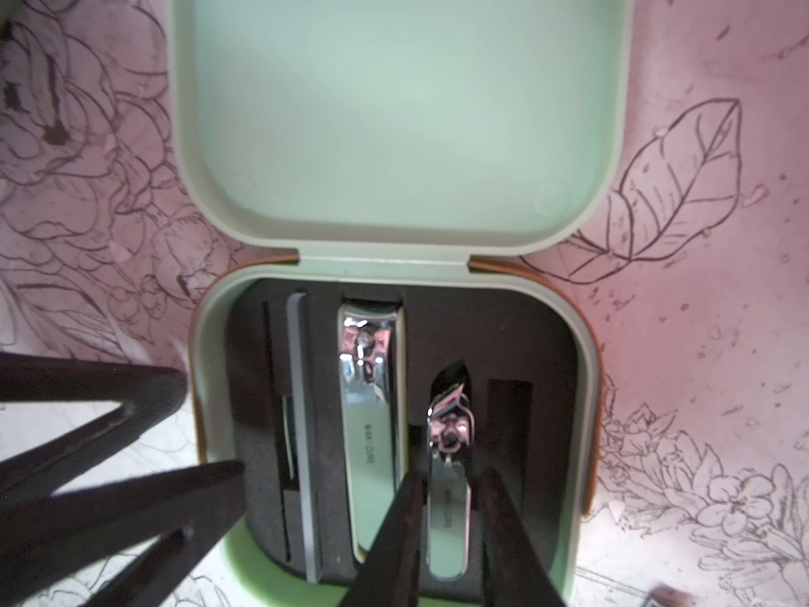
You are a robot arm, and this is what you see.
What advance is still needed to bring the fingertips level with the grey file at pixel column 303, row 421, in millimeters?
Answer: 11 millimeters
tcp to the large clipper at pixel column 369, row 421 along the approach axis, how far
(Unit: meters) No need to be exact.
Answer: 0.01 meters
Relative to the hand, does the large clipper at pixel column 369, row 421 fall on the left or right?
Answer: left
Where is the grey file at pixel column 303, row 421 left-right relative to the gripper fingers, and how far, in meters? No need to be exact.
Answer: left: 0.04 meters
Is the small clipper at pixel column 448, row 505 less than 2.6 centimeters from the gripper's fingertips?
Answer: yes
